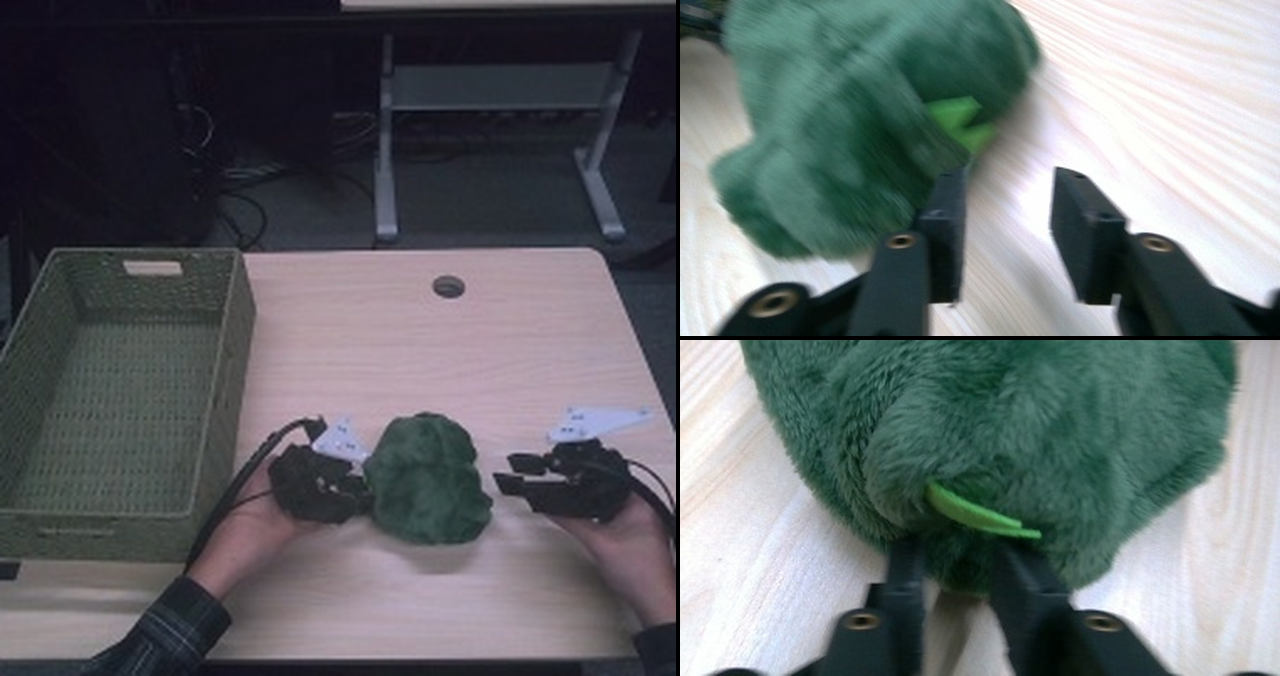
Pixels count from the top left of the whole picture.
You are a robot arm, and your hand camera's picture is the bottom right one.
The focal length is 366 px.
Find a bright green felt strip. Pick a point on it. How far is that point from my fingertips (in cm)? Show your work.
Where the fingertips would meet: pixel (958, 565), depth ~ 11.4 cm
Bright green felt strip: pixel (975, 517), depth ~ 8.1 cm
Forward = object depth - fingertip depth = 8.1 - 11.4 = -3.3 cm
Right of the fingertips ~ 0.1 cm
Down from the fingertips ~ -1.3 cm
Distance = sqrt(forward**2 + right**2 + down**2) = sqrt((-3.3)**2 + 0.1**2 + (-1.3)**2) = 3.5 cm
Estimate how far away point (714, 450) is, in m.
0.15
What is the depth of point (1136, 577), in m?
0.14
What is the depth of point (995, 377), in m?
0.09
